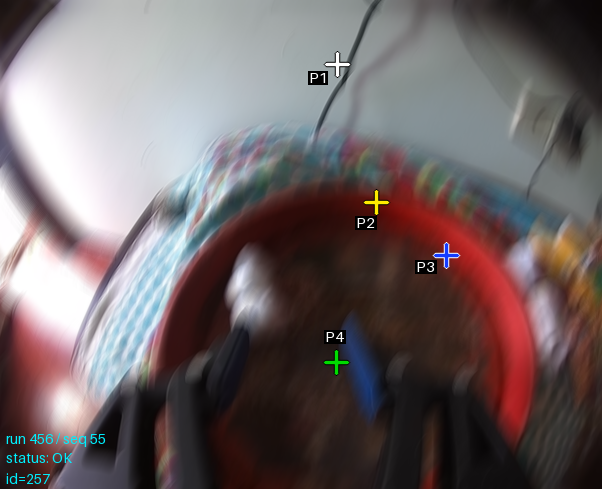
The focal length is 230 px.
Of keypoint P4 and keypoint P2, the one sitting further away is keypoint P2.
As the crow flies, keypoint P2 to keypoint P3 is 0.096 metres.
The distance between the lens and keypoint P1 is 0.230 metres.
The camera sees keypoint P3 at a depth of 0.211 metres.
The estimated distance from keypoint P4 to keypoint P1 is 0.356 metres.
